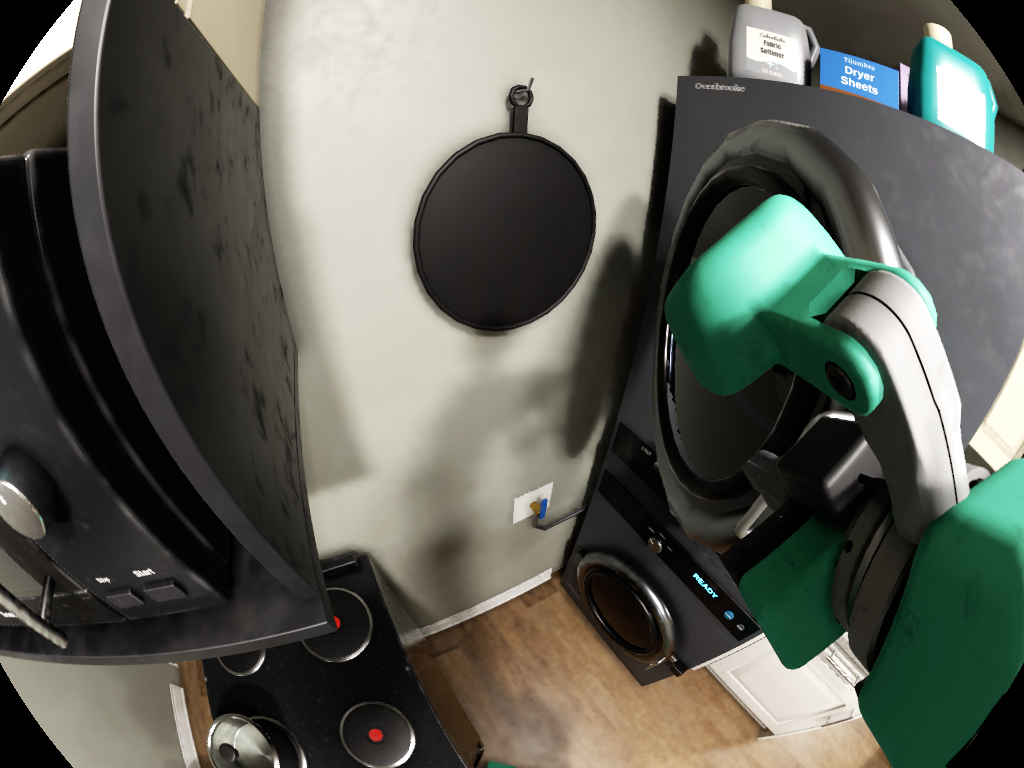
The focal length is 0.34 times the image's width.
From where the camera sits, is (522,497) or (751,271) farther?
(522,497)

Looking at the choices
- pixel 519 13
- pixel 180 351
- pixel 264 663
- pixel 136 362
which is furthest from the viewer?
pixel 264 663

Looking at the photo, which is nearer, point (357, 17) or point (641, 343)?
point (357, 17)

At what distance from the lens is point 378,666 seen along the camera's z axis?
540mm

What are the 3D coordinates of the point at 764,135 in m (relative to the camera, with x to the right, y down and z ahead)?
(0.244, -0.240, 0.216)

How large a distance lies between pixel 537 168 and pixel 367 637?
0.976 m

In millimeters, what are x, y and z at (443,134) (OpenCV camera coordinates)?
(-97, -355, 406)

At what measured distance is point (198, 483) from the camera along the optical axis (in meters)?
0.102

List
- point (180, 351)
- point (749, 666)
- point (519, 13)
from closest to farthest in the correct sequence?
point (180, 351)
point (519, 13)
point (749, 666)

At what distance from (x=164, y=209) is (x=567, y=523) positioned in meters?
1.439

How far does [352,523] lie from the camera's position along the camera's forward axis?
0.719 metres

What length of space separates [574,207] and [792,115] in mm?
424

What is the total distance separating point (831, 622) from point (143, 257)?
0.892 ft

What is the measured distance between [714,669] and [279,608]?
68.04 inches

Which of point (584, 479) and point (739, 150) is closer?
point (739, 150)

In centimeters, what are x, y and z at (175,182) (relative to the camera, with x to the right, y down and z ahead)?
(-15.4, -9.2, 8.8)

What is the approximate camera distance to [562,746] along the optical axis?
0.886 m

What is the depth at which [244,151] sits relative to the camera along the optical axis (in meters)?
0.212

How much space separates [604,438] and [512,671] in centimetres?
114.0

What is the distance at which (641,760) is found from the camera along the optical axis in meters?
0.786

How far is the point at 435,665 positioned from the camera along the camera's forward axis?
102.5 cm

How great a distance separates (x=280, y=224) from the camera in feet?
1.189

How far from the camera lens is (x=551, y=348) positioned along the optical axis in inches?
29.37
